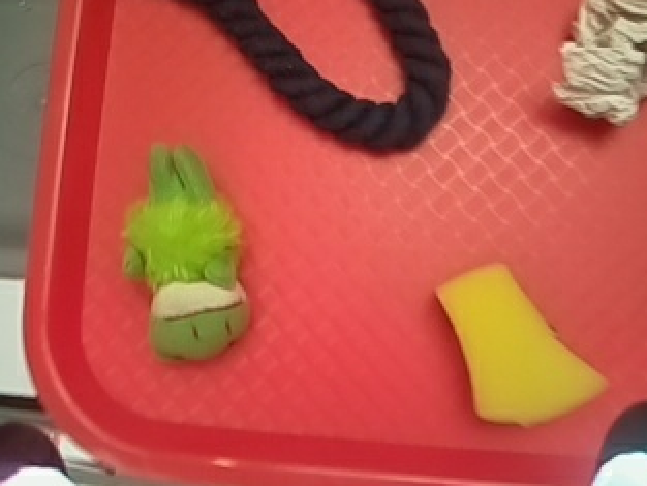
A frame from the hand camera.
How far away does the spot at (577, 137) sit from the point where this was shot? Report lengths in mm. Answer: about 268 millimeters
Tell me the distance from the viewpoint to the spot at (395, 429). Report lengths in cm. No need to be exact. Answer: about 27 centimeters
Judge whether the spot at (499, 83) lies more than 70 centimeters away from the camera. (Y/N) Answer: N
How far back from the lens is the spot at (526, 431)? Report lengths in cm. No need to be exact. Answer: about 26 centimeters
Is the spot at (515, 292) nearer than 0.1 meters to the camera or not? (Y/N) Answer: N
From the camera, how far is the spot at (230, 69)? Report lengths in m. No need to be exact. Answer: about 0.28 meters
